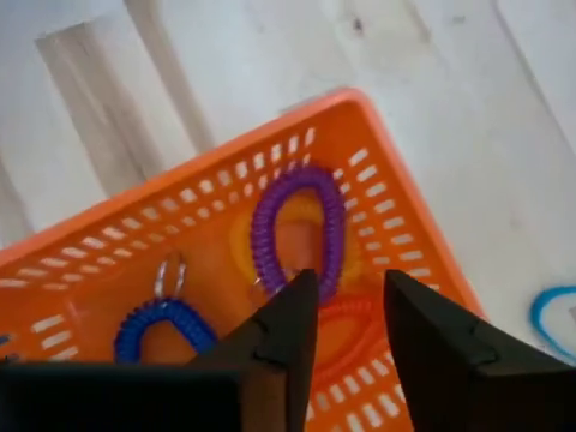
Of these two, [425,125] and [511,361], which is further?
[425,125]

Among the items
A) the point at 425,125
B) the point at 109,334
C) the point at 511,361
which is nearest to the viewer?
the point at 511,361

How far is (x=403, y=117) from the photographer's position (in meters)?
0.193

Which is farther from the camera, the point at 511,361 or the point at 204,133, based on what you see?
the point at 204,133

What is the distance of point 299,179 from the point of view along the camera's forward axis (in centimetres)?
16.3

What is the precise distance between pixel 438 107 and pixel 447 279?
104 mm

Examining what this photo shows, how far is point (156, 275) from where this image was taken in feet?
0.576

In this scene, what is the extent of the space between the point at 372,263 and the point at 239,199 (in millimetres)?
66

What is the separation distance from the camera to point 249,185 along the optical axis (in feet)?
0.525

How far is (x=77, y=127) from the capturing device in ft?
0.597

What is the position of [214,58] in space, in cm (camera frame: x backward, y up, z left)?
(-18.9, 7.5, 3.5)

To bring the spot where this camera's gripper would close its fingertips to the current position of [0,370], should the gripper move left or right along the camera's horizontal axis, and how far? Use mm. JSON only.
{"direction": "left", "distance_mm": 45}

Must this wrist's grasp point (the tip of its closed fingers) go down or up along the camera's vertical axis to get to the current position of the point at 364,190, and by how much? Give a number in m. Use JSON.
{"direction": "up", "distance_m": 0.029}

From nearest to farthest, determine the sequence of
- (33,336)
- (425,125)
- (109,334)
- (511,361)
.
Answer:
1. (511,361)
2. (33,336)
3. (109,334)
4. (425,125)

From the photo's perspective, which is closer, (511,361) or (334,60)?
(511,361)

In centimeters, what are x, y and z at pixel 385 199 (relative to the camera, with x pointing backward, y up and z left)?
(-14.2, 0.6, -3.6)

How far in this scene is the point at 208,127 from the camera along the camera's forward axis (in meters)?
0.186

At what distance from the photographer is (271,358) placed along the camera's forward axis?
0.199ft

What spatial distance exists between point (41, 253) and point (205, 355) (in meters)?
0.088

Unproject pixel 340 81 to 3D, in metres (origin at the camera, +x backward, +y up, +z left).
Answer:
(-0.192, 0.067, -0.026)

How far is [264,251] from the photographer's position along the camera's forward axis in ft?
0.521

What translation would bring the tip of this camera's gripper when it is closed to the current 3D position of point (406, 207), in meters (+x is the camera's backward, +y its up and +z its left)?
(-0.025, 0.022, -0.022)

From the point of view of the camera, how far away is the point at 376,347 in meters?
0.173

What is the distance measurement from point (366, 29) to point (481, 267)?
13.3 cm

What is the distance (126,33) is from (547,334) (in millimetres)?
252

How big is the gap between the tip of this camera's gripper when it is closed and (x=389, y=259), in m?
0.058
